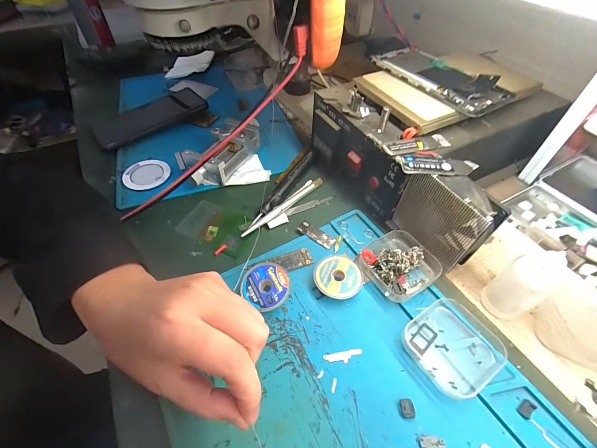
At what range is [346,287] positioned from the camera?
10.51 inches

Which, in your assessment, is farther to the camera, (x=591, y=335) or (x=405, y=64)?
(x=405, y=64)

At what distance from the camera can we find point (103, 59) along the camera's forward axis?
564 mm

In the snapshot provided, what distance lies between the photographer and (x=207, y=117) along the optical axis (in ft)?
1.515

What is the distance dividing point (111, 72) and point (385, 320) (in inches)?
25.61

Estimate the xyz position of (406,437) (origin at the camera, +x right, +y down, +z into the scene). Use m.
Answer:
(0.076, 0.151, 0.204)

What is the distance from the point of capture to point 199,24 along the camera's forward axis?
340mm

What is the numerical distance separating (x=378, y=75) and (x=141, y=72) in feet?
1.546

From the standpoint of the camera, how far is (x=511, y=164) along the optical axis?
0.374m

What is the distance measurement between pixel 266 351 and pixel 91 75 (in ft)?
2.036

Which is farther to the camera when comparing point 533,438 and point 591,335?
point 591,335

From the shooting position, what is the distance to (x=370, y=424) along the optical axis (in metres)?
0.210

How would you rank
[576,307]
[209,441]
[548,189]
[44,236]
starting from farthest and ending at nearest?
[548,189], [576,307], [44,236], [209,441]

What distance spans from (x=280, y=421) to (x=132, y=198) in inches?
11.54

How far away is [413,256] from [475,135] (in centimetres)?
14.0

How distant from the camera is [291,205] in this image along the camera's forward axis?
1.130 feet

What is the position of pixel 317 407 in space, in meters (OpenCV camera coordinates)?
(0.014, 0.138, 0.218)

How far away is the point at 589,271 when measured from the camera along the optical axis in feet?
0.933

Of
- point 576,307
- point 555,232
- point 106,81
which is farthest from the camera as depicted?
point 106,81

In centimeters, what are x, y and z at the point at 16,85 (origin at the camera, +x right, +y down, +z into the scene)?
(-93.5, -46.1, 96.1)

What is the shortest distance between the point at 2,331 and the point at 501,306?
45.3 centimetres

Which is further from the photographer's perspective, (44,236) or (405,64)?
(405,64)

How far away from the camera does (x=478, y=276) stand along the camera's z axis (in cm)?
29.3
